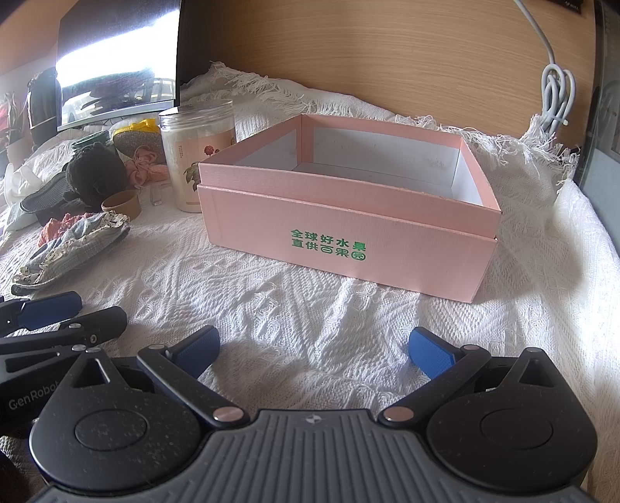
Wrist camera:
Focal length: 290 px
Quick one: depth of point (453, 473)? Answer in a sentence. Relative to the camera, point (453, 473) sits at a depth of 37 mm.
Checking: how far is point (164, 214) from point (217, 121)? Answer in a sentence. The actual distance between point (164, 214) and point (217, 121) is close to 108 mm.
Point (506, 197) — depth? Answer in a sentence. Measured from the camera, point (506, 197) is 271 mm away.
Give me the range from the camera to point (164, 214). Answer in a sentence. Relative to the camera, point (164, 214) sits at a depth of 262 mm.
